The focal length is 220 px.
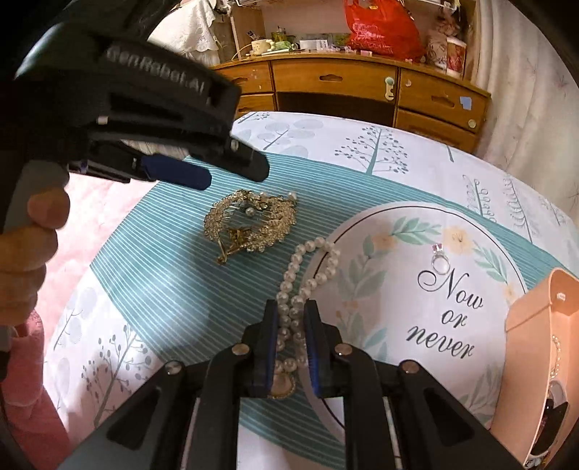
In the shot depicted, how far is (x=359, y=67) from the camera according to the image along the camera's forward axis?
1.802ft

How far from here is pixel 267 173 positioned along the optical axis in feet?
0.429

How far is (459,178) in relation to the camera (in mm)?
190

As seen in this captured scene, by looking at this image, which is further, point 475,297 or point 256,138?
point 256,138

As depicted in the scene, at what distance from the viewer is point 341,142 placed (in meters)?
0.242

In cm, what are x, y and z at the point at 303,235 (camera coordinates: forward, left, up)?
(16.5, -0.9, 1.0)

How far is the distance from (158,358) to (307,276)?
11.9 centimetres

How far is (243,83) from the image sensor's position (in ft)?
2.520

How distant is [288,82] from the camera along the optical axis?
0.703 m

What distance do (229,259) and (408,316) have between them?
129 millimetres

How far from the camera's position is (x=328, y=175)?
0.205 metres

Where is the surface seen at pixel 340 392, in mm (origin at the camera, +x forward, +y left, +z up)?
(64, -17, -49)

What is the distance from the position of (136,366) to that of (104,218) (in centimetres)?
53.7

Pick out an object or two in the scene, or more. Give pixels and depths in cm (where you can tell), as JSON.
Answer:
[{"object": "pearl bracelet", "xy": [304, 274]}, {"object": "round mat", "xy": [415, 307], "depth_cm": 12.1}]

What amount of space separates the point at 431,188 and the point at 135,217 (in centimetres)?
32.3

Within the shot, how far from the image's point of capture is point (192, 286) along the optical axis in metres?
0.149

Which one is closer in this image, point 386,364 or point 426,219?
point 386,364

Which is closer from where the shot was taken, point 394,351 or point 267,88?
point 394,351
